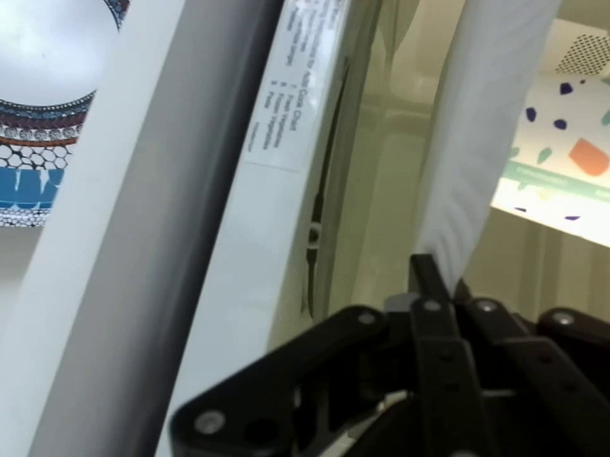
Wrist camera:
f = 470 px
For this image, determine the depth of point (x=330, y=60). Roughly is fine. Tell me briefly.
About 20 cm.
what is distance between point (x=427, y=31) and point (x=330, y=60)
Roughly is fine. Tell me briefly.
25 cm
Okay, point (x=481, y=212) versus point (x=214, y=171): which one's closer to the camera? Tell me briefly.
Going with point (x=481, y=212).
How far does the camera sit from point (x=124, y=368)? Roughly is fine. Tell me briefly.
That's 17 cm.
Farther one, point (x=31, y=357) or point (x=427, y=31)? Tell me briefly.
Point (x=427, y=31), I'd say.
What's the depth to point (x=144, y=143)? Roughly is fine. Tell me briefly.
Point (x=144, y=143) sits about 15 cm away.
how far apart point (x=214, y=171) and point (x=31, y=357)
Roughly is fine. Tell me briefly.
The distance is about 11 cm.
